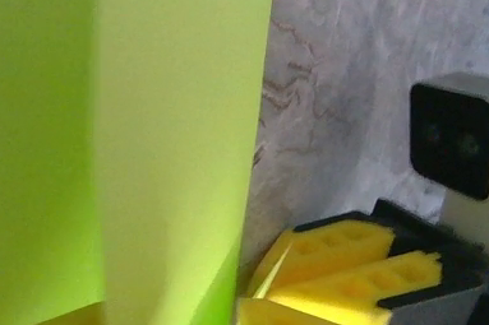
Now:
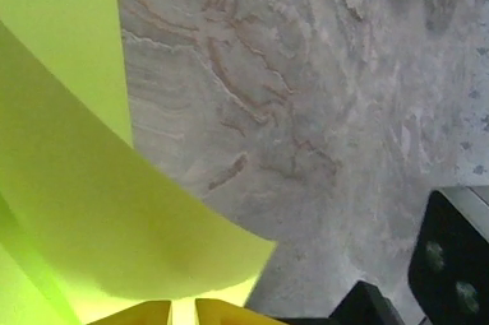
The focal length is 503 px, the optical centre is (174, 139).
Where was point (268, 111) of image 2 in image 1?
[292, 91]
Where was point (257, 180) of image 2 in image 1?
[274, 167]
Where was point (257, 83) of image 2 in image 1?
[283, 63]
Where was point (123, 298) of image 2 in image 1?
moved
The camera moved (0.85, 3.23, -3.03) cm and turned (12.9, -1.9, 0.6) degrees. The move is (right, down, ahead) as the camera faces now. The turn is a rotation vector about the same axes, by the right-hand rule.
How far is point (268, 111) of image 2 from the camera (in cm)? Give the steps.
In image 1: (292, 91)
Lens distortion: small
With the camera's turn undone = (292, 91) rotated by (-12.9, 1.9, -0.6) degrees = (310, 204)
Shift in y = 204 − 111 = 93 px
Pixels from centre = 204 − 139 = 65 px
Depth = (focal length × move down − pixels from centre × move ahead) / shift = (503 × 3.23 − 65 × (-3.03)) / 93 = (1624.69 − (-196.95)) / 93 = 1821.64 / 93 = 19.6 cm
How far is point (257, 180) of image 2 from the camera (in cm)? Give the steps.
In image 1: (274, 167)
Lens distortion: small
With the camera's turn undone = (274, 167) rotated by (-12.9, 1.9, -0.6) degrees = (297, 284)
Shift in y = 284 − 180 = 104 px
Pixels from centre = 284 − 139 = 145 px
Depth = (focal length × move down − pixels from centre × move ahead) / shift = (503 × 3.23 − 145 × (-3.03)) / 104 = (1624.69 − (-439.35)) / 104 = 2064.04 / 104 = 19.8 cm
